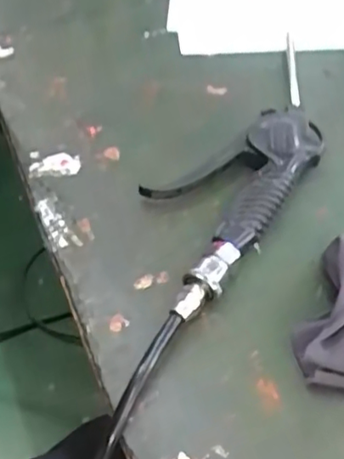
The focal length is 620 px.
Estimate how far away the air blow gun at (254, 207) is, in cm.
43.6
